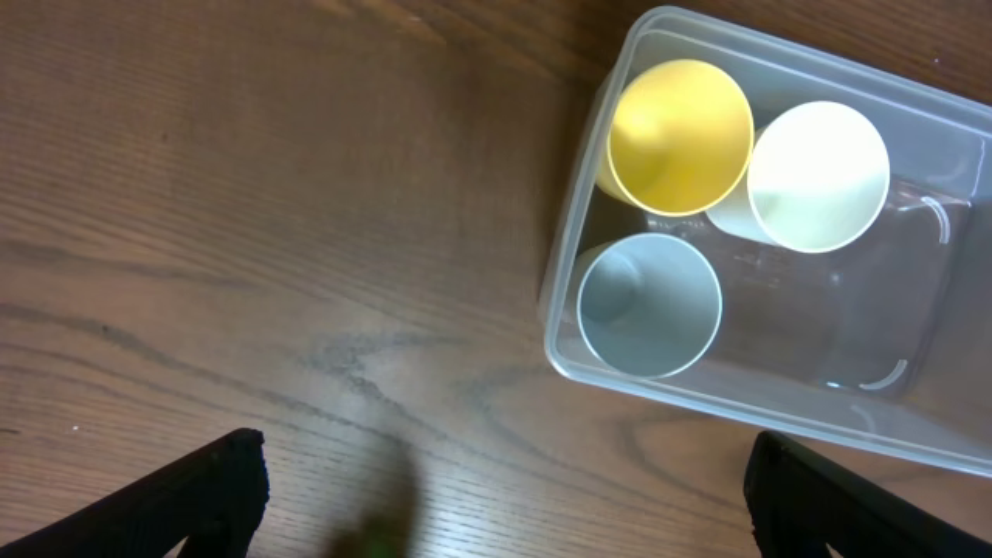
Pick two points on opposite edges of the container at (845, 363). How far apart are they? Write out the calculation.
Actual size ≈ 18.8 cm
Edge pixels: (756, 424), (846, 61)
Size in pixels = √((846 − 756)² + (424 − 61)²) = 374 px
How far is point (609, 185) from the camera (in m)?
0.28
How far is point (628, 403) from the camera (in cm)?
35.7
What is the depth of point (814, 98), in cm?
26.9
